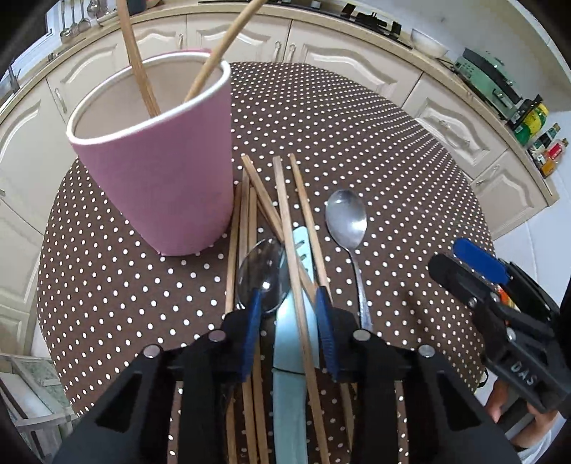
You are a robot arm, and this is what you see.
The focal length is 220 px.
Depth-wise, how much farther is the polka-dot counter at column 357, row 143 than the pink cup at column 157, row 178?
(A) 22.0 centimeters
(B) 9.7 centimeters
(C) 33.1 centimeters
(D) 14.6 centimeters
D
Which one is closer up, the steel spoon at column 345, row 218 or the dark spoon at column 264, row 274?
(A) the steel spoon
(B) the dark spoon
B
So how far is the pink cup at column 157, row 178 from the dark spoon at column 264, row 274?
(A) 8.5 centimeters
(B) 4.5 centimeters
A
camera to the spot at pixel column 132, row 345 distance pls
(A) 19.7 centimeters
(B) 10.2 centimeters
B
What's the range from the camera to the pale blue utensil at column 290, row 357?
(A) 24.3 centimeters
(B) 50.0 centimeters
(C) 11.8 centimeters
C
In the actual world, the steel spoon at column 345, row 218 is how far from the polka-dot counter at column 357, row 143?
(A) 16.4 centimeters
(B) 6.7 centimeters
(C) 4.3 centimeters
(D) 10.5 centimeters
D
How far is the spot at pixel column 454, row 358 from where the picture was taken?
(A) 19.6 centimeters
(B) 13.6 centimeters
B
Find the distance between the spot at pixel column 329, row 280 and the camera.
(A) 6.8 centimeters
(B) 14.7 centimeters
B
